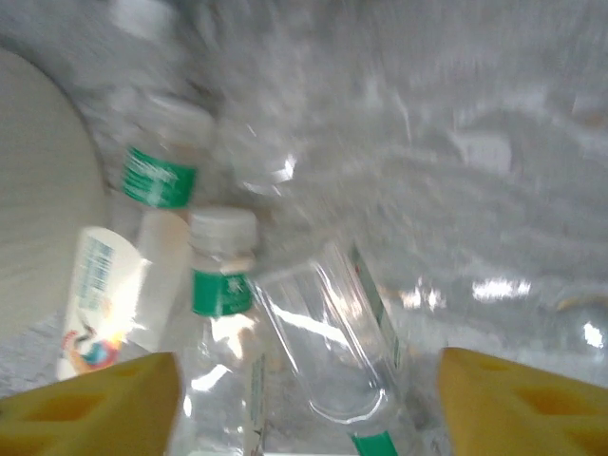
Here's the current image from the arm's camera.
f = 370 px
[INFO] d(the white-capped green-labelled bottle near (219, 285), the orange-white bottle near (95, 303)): 8 cm
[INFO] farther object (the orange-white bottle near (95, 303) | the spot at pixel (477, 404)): the orange-white bottle near (95, 303)
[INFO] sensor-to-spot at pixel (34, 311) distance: 26 cm
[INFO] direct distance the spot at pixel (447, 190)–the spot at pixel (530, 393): 16 cm
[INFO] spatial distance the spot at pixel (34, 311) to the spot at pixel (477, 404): 29 cm
